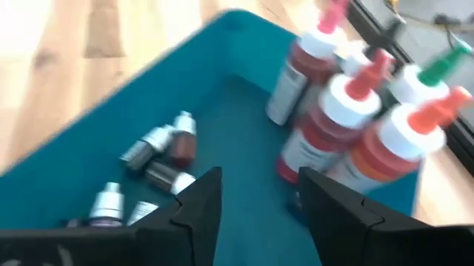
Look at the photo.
If I exchange the positions of the white label at (292, 80) and the dark bottle at (185, 141), which way does the dark bottle at (185, 141) travel in this photo, left or right?
Options: right | left
right
To correct an aim that landed on the white label at (292, 80) when the dark bottle at (185, 141) was the target, which way in the image should it move, right or left?
Options: right | left
left
Reading the picture as a north-up map, is the dark bottle at (185, 141) further south than the white label at (292, 80)?
Options: yes | no
yes
